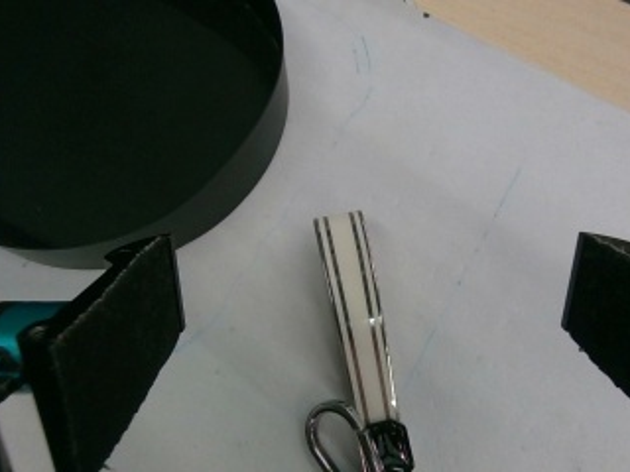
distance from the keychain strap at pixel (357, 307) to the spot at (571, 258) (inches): 3.5
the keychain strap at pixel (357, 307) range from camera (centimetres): 13.8
